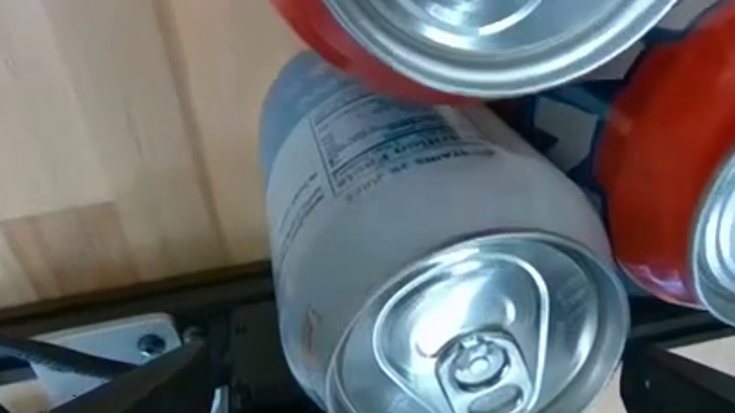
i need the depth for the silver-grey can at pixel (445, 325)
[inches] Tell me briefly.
Roughly 3.7 in.
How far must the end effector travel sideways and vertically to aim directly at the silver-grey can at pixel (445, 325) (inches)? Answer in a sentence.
Adjust 0.1 in to the right and 0.6 in up.
